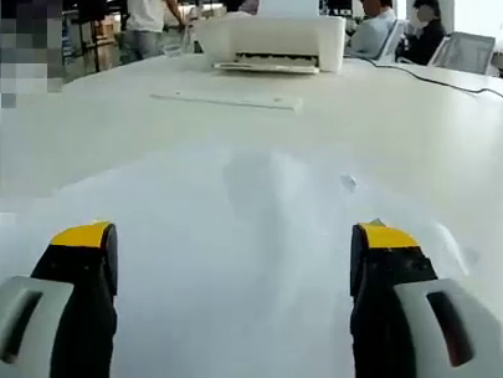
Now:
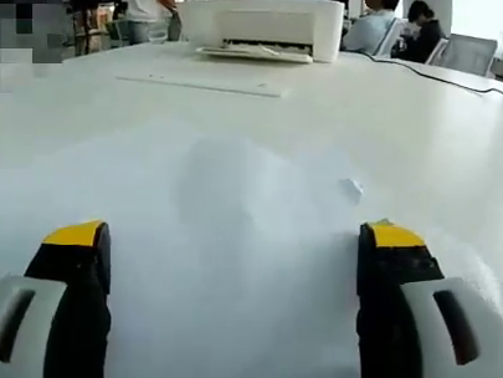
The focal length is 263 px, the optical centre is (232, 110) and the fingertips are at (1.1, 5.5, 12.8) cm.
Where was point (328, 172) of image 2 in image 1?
[337, 176]
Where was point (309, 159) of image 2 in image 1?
[320, 163]
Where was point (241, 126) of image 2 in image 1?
[264, 137]
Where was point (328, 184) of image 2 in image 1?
[336, 187]
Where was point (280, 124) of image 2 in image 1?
[295, 135]
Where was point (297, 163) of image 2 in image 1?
[310, 169]
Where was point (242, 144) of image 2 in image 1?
[261, 155]
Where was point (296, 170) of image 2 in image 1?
[308, 176]
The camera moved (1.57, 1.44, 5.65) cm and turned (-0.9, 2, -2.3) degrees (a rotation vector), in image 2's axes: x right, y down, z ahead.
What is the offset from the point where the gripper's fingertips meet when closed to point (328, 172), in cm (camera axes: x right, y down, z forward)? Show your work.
Same point in image 1: (337, 176)
Lens distortion: too large to triangulate
Estimated depth ≈ 17.1 cm
Right of the camera ≈ 6.7 cm
Down from the camera ≈ 4.3 cm
From the fingertips = (right, down, depth) - fingertips = (6.7, 4.3, 17.1) - (1.1, 5.5, 12.8) = (5.6, -1.2, 4.3) cm
Between the fingers? no
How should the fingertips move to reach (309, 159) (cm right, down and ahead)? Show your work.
Same point in image 1: (320, 163)
Lens distortion: small
Corrected for the turn = (320, 163) rotated by (0.9, -2, 2.3) degrees = (308, 161)
Shift in y = 161 - 159 = 2 px, too small to triangulate
Estimated depth ≈ 18.8 cm
Right of the camera ≈ 5.8 cm
Down from the camera ≈ 3.7 cm
From the fingertips = (right, down, depth) - fingertips = (5.8, 3.7, 18.8) - (1.1, 5.5, 12.8) = (4.7, -1.8, 6.0) cm
Between the fingers? no
